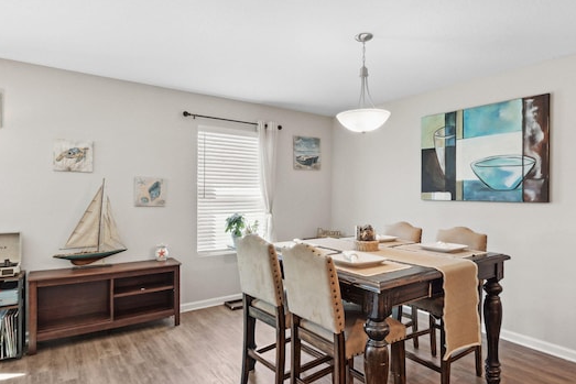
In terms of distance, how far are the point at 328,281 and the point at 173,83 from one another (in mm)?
2934

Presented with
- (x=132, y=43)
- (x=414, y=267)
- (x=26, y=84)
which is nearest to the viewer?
(x=414, y=267)

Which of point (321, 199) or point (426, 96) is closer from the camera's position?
point (426, 96)

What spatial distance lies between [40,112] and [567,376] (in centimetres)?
487

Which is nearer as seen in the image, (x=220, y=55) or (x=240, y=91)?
(x=220, y=55)

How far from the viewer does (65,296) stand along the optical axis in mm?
3515

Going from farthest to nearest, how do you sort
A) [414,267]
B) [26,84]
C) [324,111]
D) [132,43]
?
1. [324,111]
2. [26,84]
3. [132,43]
4. [414,267]

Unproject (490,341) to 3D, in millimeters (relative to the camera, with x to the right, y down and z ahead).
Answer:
(1395, 1029, 2430)

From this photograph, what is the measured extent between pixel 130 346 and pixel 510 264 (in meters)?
3.49

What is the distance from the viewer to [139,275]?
12.2 ft

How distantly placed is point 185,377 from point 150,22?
99.1 inches

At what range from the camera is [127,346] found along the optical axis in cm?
331

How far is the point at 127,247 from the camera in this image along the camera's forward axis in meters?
3.89

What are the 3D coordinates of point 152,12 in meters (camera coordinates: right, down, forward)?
(-0.86, -1.15, 2.39)

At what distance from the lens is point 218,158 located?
4.46 meters

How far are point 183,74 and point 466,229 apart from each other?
295 centimetres

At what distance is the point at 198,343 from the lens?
3332 millimetres

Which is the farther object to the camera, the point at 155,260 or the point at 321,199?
the point at 321,199

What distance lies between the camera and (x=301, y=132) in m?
5.05

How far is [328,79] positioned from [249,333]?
246cm

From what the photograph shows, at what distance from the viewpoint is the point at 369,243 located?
2.60 meters

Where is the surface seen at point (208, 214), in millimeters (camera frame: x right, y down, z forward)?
(-931, 260, 4422)

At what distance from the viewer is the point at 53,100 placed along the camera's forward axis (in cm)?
354
